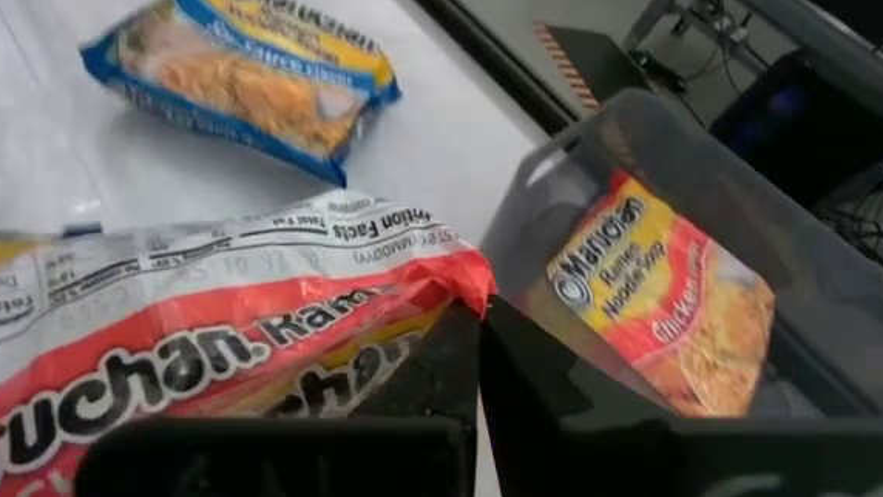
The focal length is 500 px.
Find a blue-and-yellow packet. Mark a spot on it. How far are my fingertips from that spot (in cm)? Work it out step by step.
Where the fingertips would meet: at (473, 314), depth ~ 10.9 cm
Blue-and-yellow packet: at (227, 57), depth ~ 24.7 cm
Forward = object depth - fingertip depth = 24.7 - 10.9 = 13.8 cm
Right of the fingertips ~ -10.9 cm
Down from the fingertips ~ -10.4 cm
Total distance = sqrt(forward**2 + right**2 + down**2) = sqrt(13.8**2 + (-10.9)**2 + (-10.4)**2) = 20.4 cm
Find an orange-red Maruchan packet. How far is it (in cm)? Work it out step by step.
Location: (649, 281)
Opposite edges: (576, 233), (758, 374)
Span in the image = sqrt((758 - 576)**2 + (374 - 233)**2) = 230 px
Physical span ~ 10.6 cm
Depth = focal length * physical span / span in the image = 500 * 10.6 / 230 = 23.0 cm
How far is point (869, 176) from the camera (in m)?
1.859
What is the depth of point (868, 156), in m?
1.743
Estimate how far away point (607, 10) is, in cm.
274.9
